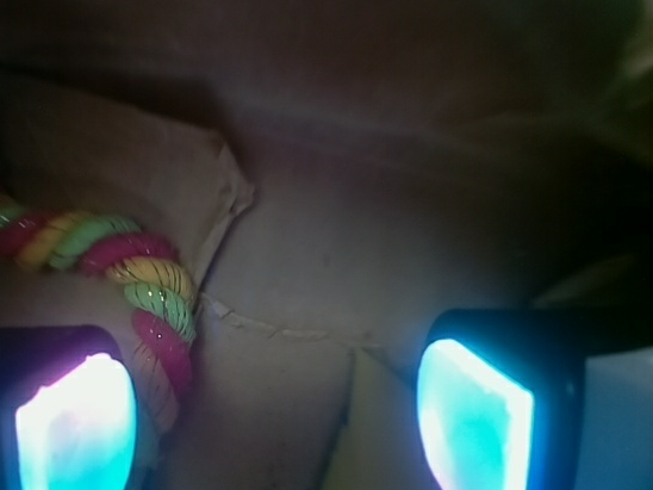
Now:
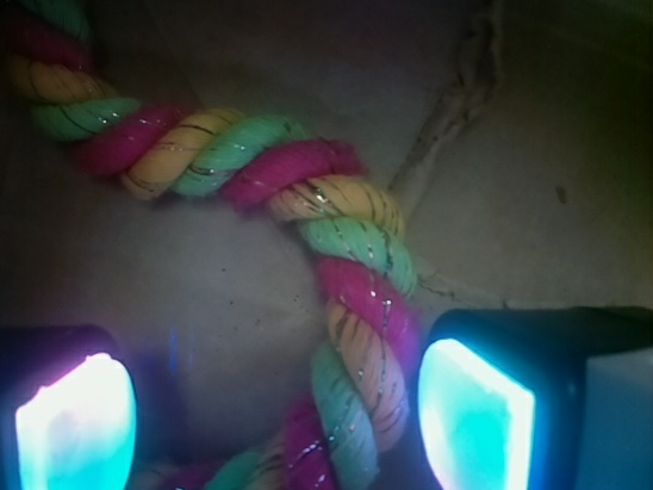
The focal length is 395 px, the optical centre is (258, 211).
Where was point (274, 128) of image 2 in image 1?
[103, 227]
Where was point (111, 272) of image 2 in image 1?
[14, 320]
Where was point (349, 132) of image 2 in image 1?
[168, 220]
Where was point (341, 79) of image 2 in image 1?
[163, 183]
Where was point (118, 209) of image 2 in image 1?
[19, 276]
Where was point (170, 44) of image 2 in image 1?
[51, 163]
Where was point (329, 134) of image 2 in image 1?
[154, 222]
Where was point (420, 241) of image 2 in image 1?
[216, 292]
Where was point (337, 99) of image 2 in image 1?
[160, 198]
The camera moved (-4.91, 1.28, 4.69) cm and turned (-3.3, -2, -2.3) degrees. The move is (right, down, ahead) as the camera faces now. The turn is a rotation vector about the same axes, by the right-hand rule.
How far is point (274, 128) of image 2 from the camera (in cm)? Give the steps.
In image 1: (103, 227)
Lens distortion: small
Without the rotation = (103, 227) rotated by (3.3, 2, 2.3) degrees = (119, 198)
Disparity in x = 119 - 274 = -155 px
Pixels from centre = 119 - 258 = -139 px
Depth = (focal length * move right - pixels from centre * move ahead) / disparity = (395 * (-4.91) - (-139) * 4.69) / (-155) = (-1939.45 - (-651.91)) / (-155) = -1287.54 / (-155) = 8.3 cm
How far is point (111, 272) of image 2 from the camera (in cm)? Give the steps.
In image 1: (14, 320)
Lens distortion: too large to triangulate
Depth by eye ~ 9.7 cm
